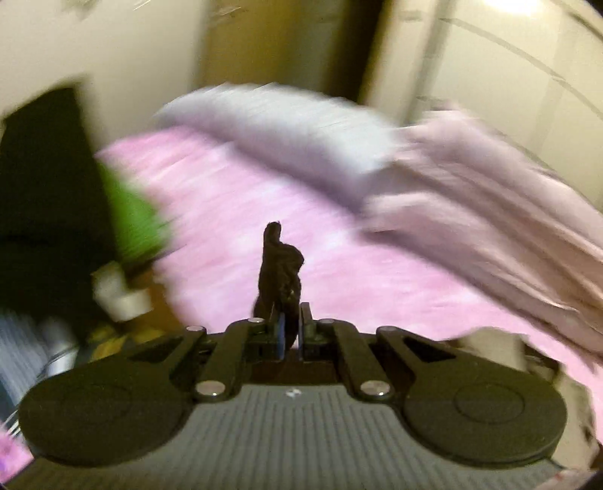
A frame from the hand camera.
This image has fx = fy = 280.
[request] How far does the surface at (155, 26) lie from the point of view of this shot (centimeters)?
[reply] about 97.9 centimeters
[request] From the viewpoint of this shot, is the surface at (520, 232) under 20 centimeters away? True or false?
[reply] false
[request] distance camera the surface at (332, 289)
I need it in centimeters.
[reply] about 40.2 centimeters
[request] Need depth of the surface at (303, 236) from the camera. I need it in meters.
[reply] about 0.484 meters
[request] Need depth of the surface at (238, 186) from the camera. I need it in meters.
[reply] about 0.558 meters
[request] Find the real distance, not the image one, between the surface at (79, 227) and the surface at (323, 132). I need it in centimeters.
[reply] about 49.6 centimeters
